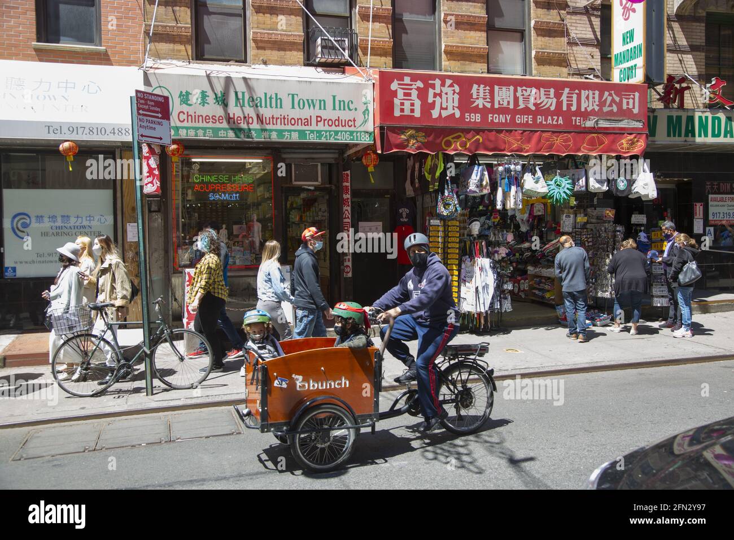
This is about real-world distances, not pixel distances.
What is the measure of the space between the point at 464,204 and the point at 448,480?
687cm

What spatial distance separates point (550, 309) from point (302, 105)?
21.3ft

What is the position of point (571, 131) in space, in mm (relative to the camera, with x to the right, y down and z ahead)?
(3655, -2465, 10805)

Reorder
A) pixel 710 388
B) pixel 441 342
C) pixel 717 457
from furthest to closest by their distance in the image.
pixel 710 388 > pixel 441 342 > pixel 717 457

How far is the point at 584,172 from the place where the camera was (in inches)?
439

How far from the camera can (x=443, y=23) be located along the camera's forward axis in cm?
1188

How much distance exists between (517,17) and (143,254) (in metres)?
9.25

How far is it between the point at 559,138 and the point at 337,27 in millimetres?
4618

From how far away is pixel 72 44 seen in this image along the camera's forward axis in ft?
33.7

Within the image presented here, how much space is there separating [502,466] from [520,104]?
7.33 metres

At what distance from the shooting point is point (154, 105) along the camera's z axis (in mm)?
7273

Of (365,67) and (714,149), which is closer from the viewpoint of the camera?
(365,67)

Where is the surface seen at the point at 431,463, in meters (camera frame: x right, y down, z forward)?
(0.54, 1.64, 5.13)

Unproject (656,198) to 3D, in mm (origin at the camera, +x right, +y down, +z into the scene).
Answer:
(6809, -1677, 14211)

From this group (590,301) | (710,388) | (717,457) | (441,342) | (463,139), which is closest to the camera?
(717,457)

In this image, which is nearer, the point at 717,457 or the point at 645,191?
the point at 717,457

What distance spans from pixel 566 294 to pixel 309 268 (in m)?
5.22

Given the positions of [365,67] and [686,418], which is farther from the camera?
[365,67]

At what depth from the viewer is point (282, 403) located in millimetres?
4836

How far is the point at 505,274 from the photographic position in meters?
11.0

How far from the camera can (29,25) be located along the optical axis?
32.9 feet

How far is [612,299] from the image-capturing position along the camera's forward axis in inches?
474

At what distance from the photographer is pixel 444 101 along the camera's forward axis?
399 inches
